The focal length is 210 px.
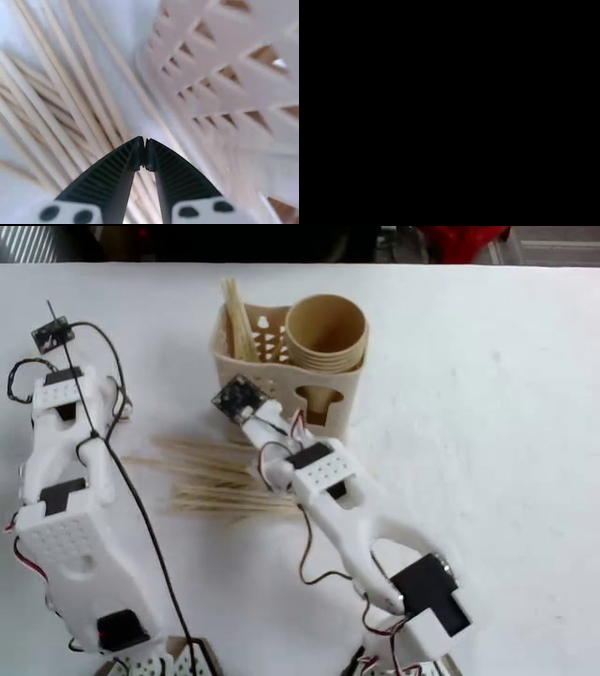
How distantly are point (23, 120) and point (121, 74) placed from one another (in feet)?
0.23

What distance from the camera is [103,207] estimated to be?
0.257 ft

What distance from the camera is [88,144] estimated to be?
0.14 m

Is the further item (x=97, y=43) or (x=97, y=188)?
(x=97, y=43)

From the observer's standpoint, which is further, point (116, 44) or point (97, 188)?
point (116, 44)

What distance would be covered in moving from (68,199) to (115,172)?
2.4 cm

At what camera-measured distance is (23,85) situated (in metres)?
0.14

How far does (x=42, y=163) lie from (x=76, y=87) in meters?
0.05

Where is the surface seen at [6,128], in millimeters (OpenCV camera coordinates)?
(-94, 10, 135)

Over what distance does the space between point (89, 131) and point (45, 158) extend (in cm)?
3.3

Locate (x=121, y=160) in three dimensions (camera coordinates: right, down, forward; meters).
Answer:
(-0.017, 0.025, 0.107)

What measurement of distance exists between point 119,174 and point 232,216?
50 millimetres

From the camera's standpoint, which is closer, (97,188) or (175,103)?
(97,188)

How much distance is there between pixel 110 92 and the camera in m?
0.15

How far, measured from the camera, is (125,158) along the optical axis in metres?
0.11

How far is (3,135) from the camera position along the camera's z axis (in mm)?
134

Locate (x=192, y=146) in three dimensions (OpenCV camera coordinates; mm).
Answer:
(27, 25, 151)

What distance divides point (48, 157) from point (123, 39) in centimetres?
9.4

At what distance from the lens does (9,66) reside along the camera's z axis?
0.14 m

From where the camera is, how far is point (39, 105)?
13.8 centimetres

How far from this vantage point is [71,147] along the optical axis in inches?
5.51
